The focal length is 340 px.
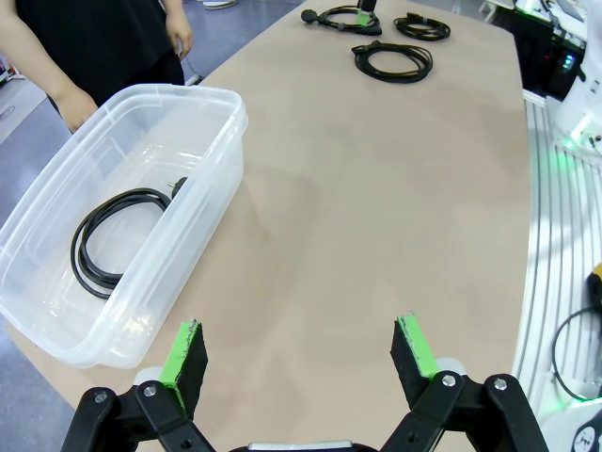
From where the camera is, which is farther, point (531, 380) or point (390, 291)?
point (531, 380)

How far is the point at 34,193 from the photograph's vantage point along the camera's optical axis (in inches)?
12.27

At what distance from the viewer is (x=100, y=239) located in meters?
0.39

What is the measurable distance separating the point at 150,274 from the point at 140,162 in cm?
26.2

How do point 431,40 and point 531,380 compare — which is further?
point 431,40

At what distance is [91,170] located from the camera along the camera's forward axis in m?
0.39

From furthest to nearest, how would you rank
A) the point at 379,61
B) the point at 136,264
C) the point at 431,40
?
the point at 431,40 → the point at 379,61 → the point at 136,264

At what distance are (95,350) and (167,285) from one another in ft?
0.36

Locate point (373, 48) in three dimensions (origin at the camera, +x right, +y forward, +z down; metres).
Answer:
(0.153, 0.620, -0.377)

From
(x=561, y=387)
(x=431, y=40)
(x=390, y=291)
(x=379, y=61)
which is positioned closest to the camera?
(x=390, y=291)

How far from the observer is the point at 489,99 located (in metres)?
0.54

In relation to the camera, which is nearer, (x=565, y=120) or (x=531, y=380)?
(x=531, y=380)

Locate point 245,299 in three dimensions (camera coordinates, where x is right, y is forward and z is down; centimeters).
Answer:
(-5.8, 35.5, 7.2)

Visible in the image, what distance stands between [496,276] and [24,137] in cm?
320.4

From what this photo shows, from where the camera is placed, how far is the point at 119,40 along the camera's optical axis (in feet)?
2.01

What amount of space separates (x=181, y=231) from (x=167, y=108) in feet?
0.69

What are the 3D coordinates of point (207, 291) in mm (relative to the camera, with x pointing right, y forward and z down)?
(-101, 362, 65)

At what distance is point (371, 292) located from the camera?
0.35 metres

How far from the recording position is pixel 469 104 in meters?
0.53

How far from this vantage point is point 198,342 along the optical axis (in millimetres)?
127

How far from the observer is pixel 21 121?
2308mm

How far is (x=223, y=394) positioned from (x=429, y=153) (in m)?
0.41

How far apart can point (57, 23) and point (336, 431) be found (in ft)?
2.73
